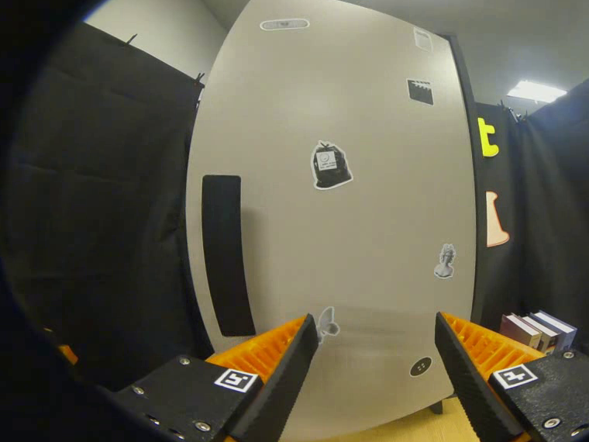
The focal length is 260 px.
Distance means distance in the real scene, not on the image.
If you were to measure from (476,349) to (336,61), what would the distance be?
323 millimetres

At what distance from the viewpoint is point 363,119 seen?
0.796ft

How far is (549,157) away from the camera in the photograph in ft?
2.178

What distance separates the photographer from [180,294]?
0.966m

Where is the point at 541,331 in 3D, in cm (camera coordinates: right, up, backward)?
(48.5, -29.6, -28.2)

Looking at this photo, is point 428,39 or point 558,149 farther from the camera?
point 558,149

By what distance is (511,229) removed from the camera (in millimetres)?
809

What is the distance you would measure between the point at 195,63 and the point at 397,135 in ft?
8.362

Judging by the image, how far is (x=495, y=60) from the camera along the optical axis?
1.391 metres

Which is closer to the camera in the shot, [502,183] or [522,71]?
[502,183]

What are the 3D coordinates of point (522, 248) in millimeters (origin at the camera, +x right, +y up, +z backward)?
(1001, -169, -770)

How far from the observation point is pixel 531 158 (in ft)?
2.584

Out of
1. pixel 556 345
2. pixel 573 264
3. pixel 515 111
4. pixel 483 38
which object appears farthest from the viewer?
pixel 483 38

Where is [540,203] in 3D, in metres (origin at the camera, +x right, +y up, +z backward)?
(1.088, 0.074, -0.715)

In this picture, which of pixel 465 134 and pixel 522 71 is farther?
pixel 522 71

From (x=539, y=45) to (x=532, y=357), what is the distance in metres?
2.825

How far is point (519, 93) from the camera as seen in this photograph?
1.663m

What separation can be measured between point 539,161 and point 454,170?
43.03 inches

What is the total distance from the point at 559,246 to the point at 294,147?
3.748 ft

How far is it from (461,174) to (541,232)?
37.02 inches

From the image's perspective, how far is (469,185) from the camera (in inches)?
10.85

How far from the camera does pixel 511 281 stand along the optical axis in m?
0.760

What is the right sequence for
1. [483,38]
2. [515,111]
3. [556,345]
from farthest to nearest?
[483,38], [515,111], [556,345]
